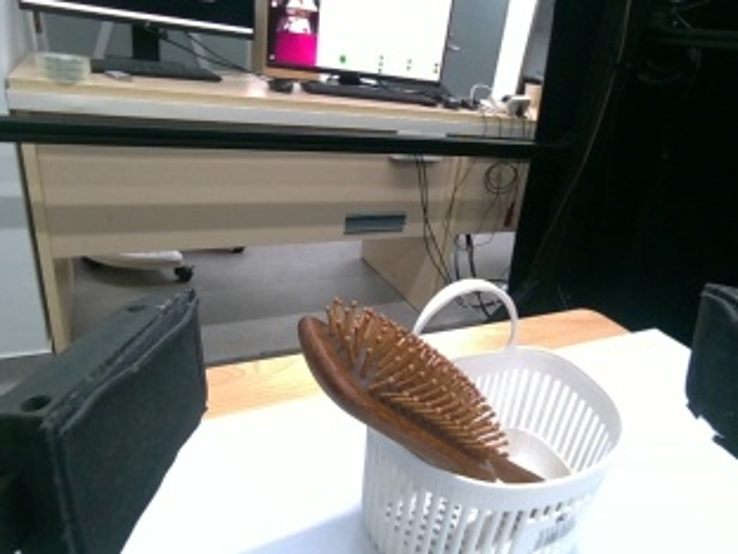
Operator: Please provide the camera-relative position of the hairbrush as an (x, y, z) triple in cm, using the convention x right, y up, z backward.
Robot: (-0.3, -4.5, -22.9)
